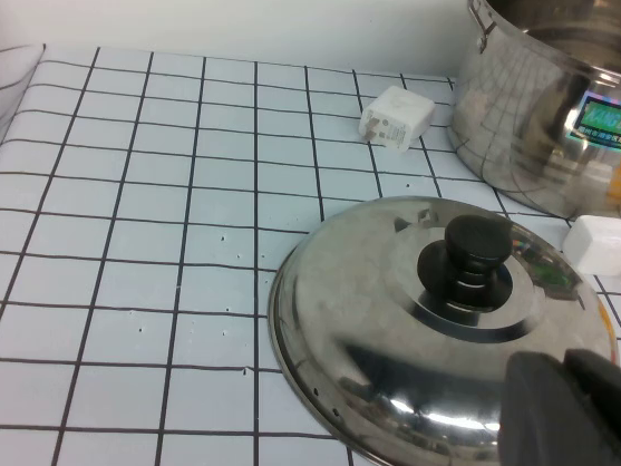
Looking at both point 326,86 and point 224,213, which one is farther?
point 326,86

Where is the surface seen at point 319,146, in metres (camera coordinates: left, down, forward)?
(-0.007, -0.070, 0.543)

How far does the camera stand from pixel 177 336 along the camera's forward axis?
1.225 feet

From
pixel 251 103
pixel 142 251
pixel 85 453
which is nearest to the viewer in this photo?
pixel 85 453

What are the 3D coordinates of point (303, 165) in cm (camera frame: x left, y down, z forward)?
(0.5, -5.2, 52.0)

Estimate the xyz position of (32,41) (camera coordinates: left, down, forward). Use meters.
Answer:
(0.250, -0.173, 0.606)

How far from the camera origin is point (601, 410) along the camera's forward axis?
9.2 cm

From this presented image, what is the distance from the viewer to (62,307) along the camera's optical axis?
1.235 feet

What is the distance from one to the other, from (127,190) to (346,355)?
213 mm

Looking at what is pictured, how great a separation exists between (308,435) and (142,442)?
81 millimetres

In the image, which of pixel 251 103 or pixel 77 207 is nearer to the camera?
pixel 77 207

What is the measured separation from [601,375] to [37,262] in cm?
36.2

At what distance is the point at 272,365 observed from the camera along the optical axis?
0.37m

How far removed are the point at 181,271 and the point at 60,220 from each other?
3.48 inches

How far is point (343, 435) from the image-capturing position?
1.105 ft

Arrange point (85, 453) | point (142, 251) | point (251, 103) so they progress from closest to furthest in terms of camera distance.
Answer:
point (85, 453)
point (142, 251)
point (251, 103)

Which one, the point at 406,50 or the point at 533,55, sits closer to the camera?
the point at 533,55

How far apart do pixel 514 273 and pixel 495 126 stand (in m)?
0.18

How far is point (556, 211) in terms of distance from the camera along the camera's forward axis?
1.689 ft

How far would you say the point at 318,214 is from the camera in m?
0.48

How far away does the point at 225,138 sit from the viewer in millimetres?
531

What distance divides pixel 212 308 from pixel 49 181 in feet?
0.52

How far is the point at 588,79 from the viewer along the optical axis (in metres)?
0.44
